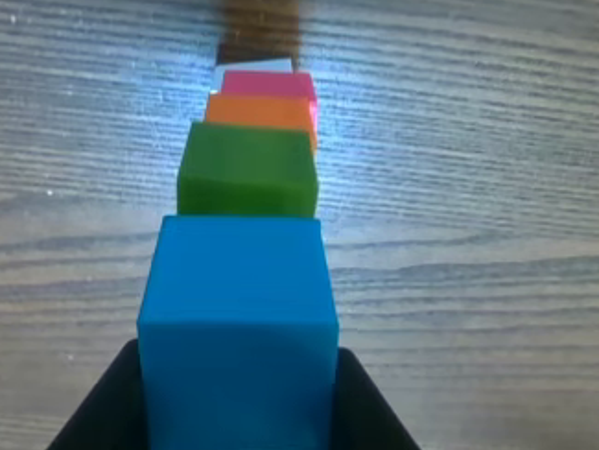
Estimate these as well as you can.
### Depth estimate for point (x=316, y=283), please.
Around 0.086 m.

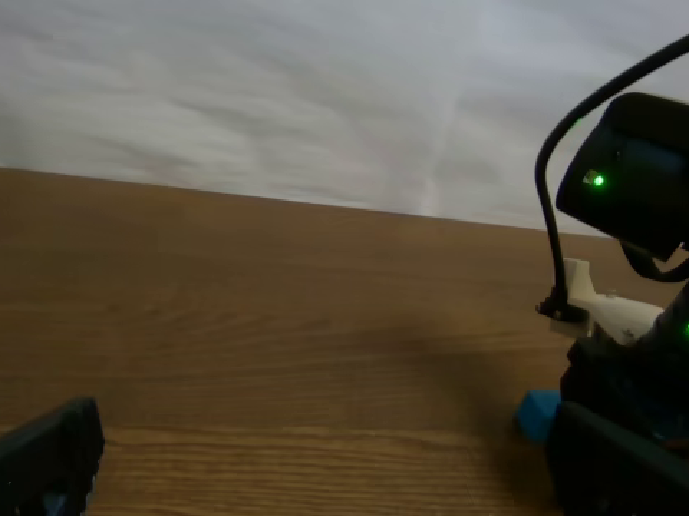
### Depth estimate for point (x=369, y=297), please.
Around 0.473 m.

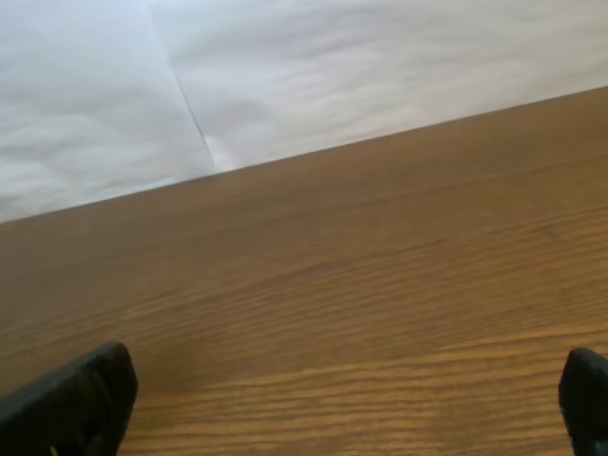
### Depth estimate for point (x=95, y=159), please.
Around 0.685 m.

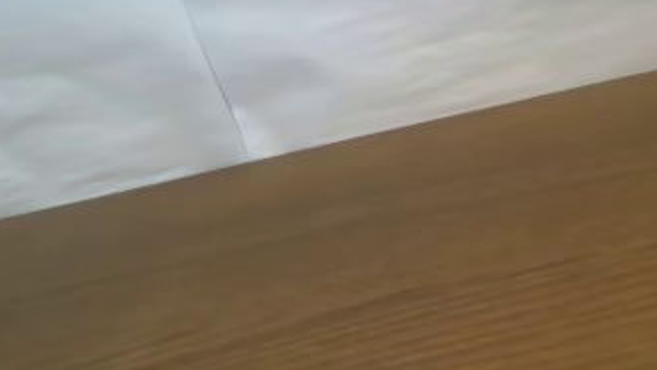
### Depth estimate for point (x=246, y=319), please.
Around 0.451 m.

